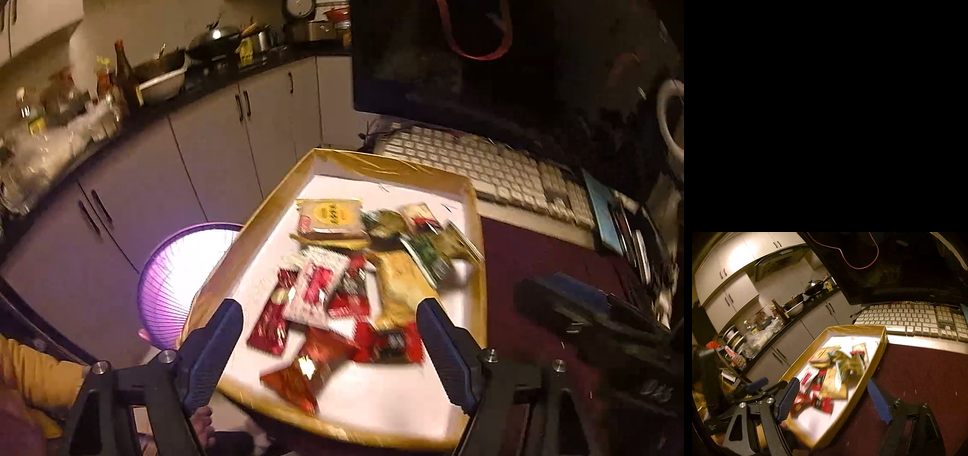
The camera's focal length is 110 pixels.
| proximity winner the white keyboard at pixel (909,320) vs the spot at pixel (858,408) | The spot at pixel (858,408). |
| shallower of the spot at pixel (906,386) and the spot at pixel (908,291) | The spot at pixel (906,386). |
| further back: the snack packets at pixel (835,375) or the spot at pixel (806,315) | The spot at pixel (806,315). |
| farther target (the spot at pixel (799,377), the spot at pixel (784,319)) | The spot at pixel (784,319). |
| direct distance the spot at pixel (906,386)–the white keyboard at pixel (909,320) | 19.0 cm. |
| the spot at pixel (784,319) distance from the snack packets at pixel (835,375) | 88.2 cm. |
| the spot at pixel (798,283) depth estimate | 136.8 cm. |
